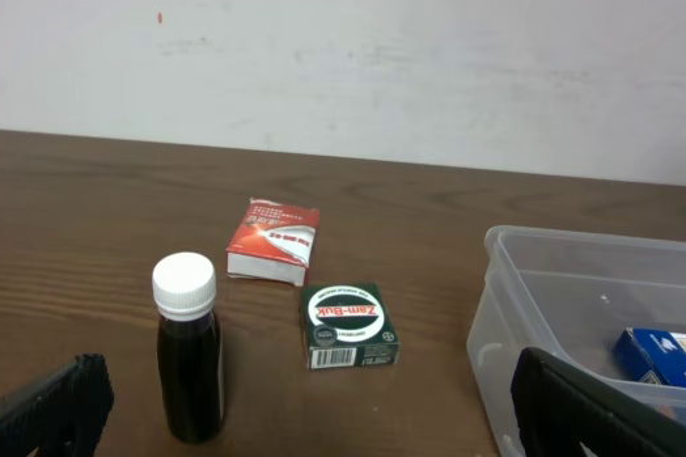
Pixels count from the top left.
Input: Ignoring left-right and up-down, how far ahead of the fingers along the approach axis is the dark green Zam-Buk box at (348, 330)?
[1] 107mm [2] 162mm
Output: [2] 162mm
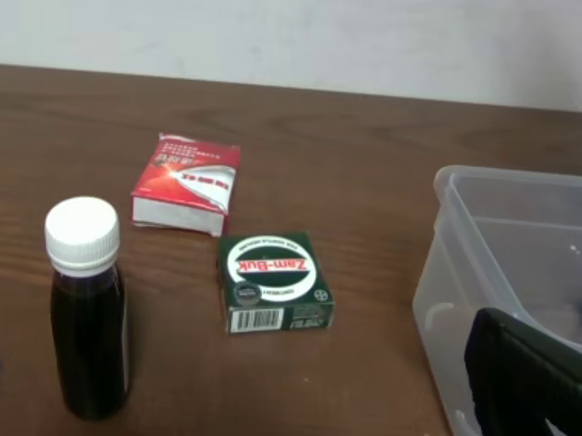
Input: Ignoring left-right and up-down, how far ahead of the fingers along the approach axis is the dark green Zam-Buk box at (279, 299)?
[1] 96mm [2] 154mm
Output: [2] 154mm
